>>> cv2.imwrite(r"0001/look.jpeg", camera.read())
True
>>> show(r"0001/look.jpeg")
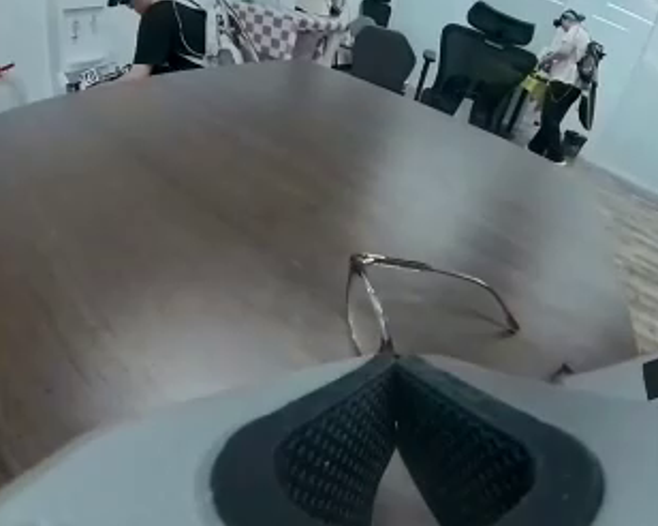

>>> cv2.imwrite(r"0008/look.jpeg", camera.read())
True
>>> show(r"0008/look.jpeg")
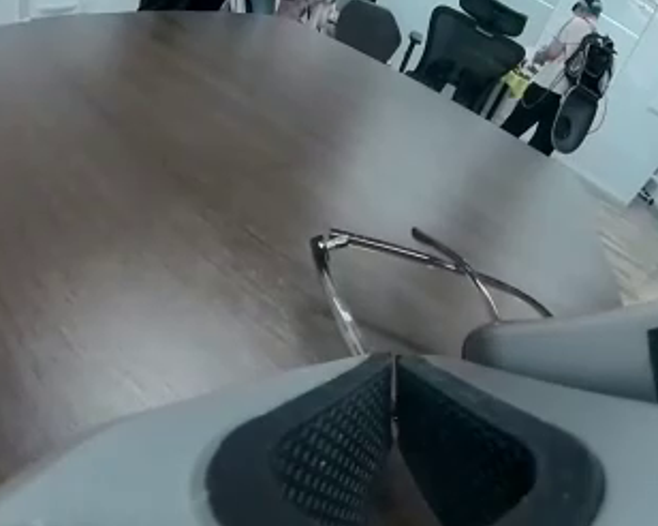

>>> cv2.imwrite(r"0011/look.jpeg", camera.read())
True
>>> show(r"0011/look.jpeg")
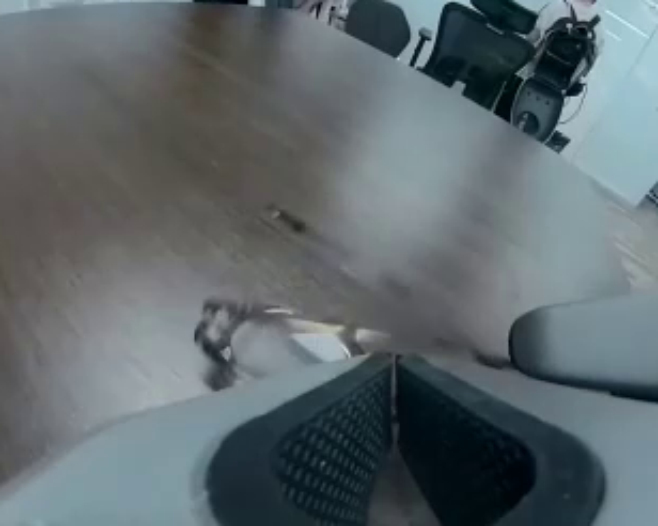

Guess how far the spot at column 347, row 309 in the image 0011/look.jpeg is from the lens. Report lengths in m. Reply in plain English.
It's 0.165 m away.

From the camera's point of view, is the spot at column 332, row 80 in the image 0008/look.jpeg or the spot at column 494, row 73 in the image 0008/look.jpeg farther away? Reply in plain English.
The spot at column 494, row 73 in the image 0008/look.jpeg.

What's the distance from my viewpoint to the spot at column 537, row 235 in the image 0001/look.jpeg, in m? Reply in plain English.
0.339 m from the camera.

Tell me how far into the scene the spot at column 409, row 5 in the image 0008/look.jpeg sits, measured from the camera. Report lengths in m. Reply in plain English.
That's 3.040 m.

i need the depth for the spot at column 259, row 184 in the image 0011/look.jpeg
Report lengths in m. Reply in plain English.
Roughly 0.204 m.

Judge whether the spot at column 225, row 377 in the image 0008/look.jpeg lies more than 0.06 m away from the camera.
yes

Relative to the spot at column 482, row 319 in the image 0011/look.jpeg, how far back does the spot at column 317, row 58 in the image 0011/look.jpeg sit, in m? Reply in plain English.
It's 0.230 m deeper.

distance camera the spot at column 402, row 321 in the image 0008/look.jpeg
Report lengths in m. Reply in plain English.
The spot at column 402, row 321 in the image 0008/look.jpeg sits about 0.181 m away.

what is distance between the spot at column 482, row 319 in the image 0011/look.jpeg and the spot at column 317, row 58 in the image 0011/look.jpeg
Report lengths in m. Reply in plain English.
That's roughly 0.422 m.

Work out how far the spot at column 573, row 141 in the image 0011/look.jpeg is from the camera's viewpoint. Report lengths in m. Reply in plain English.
The spot at column 573, row 141 in the image 0011/look.jpeg sits about 2.930 m away.

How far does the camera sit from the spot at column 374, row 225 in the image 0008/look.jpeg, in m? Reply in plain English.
The depth is 0.229 m.

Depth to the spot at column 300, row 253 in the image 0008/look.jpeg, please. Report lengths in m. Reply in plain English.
Depth: 0.193 m.

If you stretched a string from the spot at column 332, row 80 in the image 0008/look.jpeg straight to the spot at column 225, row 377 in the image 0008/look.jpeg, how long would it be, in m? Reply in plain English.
Around 0.419 m, point to point.

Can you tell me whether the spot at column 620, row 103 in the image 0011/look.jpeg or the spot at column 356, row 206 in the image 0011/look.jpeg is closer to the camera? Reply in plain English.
The spot at column 356, row 206 in the image 0011/look.jpeg, it seems.

